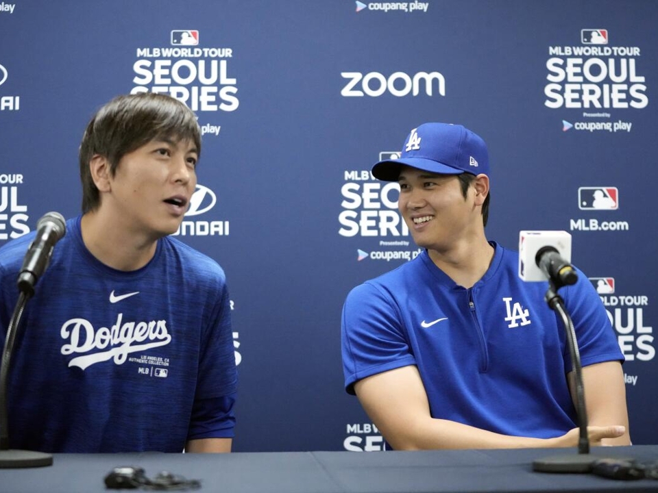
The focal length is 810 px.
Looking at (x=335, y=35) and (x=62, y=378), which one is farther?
(x=335, y=35)

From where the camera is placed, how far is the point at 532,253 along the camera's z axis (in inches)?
55.5

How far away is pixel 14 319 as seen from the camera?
129cm

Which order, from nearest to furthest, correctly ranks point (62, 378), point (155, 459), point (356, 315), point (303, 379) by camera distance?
point (155, 459) < point (62, 378) < point (356, 315) < point (303, 379)

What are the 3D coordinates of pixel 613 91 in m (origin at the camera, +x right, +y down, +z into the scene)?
(1.02, -0.56, 2.90)

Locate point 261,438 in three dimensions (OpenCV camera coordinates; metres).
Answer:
(-0.23, 0.66, 2.76)

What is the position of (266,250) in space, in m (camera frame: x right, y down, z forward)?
(-0.22, 0.02, 2.79)

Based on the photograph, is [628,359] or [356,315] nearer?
[356,315]

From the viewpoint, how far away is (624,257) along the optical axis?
9.42 feet

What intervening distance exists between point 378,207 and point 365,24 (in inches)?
25.7

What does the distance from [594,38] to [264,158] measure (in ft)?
4.16

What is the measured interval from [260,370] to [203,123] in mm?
882

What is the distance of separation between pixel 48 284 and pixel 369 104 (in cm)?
152

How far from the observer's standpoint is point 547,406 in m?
1.89

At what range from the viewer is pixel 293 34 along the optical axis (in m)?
2.85

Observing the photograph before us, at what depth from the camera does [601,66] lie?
115 inches

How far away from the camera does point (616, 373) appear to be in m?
1.90

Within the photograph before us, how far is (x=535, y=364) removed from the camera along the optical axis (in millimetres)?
1896

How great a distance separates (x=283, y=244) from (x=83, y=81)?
901mm

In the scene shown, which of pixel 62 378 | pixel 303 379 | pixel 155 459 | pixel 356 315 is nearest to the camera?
pixel 155 459

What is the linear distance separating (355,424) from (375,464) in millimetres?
1554

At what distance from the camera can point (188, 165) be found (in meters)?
1.73

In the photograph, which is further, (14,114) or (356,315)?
(14,114)
